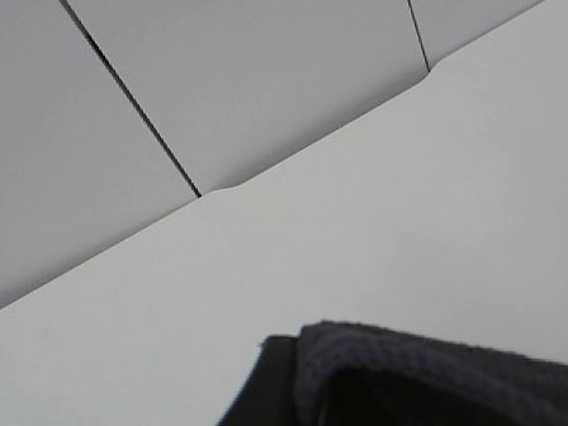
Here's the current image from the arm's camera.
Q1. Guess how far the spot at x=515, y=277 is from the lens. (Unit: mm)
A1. Somewhere near 638 mm.

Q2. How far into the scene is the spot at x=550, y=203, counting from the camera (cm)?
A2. I'd estimate 68 cm.

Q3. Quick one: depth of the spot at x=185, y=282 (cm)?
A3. Around 84 cm.

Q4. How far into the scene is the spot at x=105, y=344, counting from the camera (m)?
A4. Looks like 0.82 m.

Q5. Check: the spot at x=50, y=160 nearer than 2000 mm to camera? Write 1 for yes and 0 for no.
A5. 1

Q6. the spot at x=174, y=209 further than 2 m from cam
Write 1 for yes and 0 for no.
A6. 0

